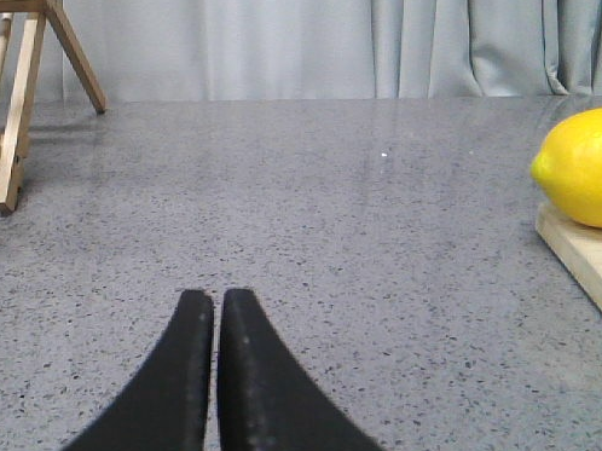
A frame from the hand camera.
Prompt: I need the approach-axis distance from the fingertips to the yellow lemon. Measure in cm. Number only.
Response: 17.9

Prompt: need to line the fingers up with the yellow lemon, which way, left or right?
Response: right

